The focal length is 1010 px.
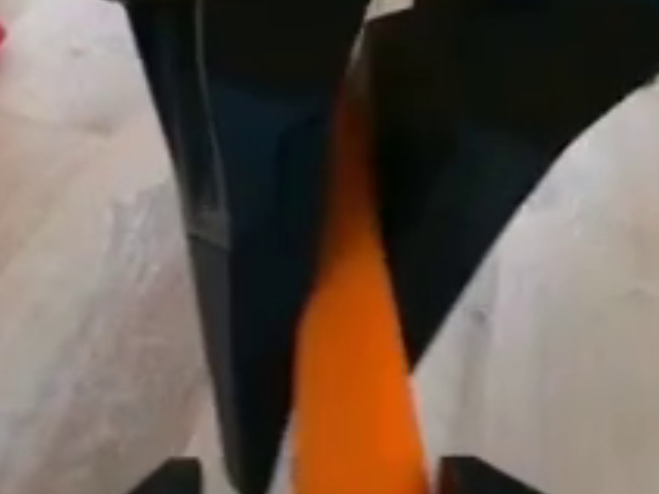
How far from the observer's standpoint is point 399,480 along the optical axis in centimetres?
9.9

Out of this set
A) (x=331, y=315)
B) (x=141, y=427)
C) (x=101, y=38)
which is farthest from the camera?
(x=101, y=38)

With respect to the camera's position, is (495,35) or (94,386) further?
(94,386)

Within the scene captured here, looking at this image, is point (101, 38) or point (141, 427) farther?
point (101, 38)

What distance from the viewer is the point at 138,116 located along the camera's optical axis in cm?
23.3

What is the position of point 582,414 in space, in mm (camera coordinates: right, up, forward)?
(43, -29, 179)

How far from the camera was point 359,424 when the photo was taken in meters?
0.104

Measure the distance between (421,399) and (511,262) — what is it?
1.99 inches

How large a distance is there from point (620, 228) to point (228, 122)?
136 mm

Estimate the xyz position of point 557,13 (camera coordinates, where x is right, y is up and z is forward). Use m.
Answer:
(0.027, 0.028, 0.126)

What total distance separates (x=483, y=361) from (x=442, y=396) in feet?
0.043

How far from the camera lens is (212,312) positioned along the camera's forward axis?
12.9 centimetres

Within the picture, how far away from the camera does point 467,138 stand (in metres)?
0.130

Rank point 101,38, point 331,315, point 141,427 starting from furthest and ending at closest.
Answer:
point 101,38, point 141,427, point 331,315

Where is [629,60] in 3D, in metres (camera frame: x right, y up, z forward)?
(0.036, 0.023, 0.131)

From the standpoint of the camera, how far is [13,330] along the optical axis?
0.547 ft

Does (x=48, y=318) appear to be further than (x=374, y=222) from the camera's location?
Yes

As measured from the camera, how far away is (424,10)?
14.1cm

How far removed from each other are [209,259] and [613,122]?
17.7cm

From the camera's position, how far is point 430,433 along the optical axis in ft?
0.550

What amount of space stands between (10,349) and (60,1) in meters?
0.144

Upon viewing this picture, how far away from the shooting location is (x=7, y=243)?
0.610ft

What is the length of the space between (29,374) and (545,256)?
11.2 cm
